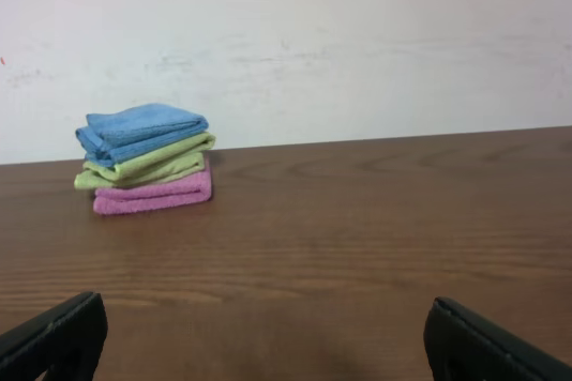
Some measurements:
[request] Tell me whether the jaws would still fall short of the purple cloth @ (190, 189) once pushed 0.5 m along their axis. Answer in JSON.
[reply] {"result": false}
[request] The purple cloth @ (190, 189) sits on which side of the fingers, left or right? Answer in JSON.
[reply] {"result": "left"}
